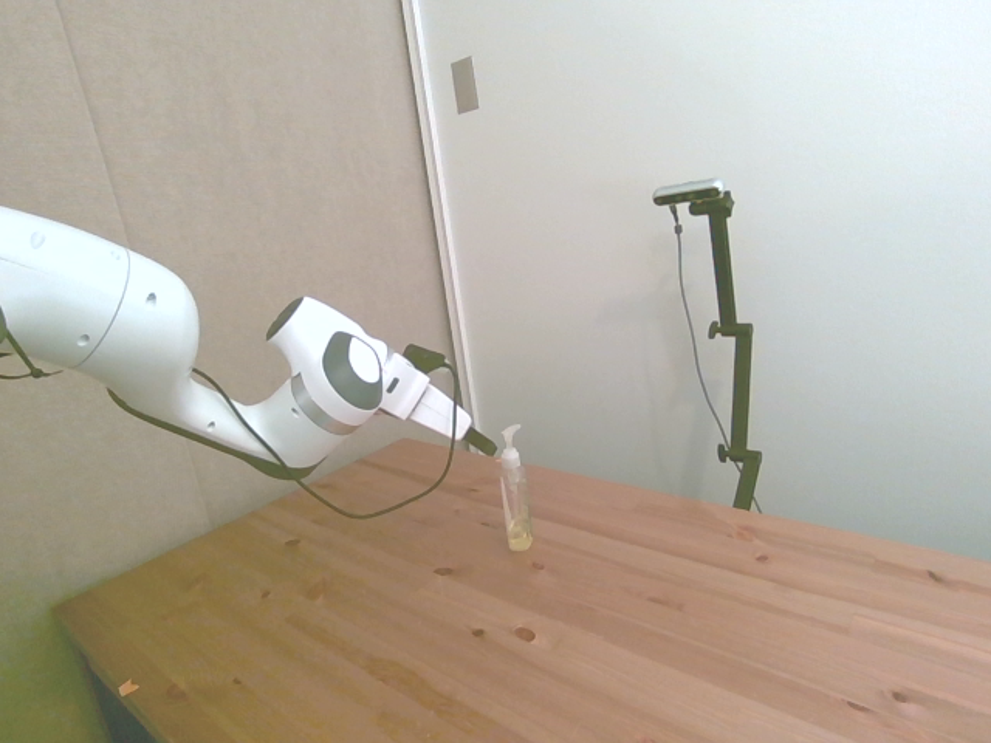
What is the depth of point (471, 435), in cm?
84.6
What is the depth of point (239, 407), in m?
0.675
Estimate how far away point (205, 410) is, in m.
0.618
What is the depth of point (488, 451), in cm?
87.8
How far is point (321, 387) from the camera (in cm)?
65.2
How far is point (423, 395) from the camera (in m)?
0.764
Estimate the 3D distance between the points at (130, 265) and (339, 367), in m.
0.224
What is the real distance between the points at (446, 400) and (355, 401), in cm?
14.0
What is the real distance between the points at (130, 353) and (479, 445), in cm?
47.7
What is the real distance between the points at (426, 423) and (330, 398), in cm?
14.3
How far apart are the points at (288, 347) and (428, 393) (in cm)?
17.5
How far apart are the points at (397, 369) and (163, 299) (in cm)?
31.9
